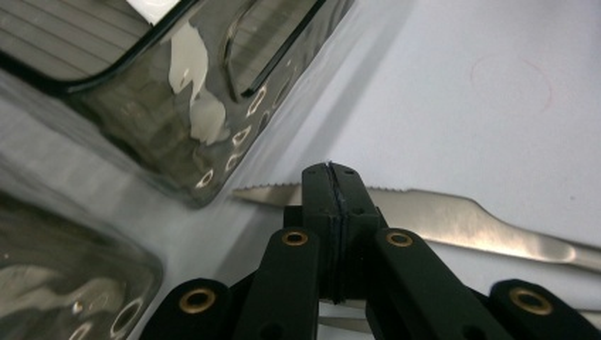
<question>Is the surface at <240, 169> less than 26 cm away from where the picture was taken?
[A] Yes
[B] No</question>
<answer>A</answer>
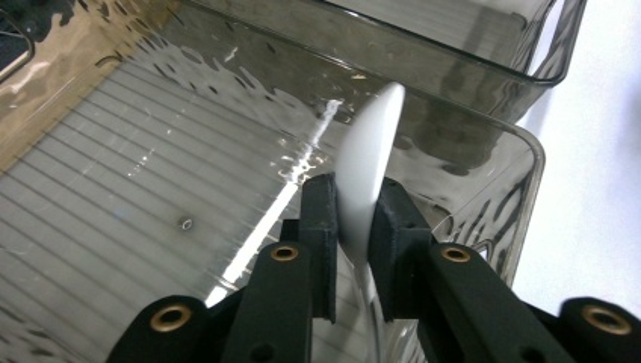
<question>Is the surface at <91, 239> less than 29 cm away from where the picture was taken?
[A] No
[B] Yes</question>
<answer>B</answer>
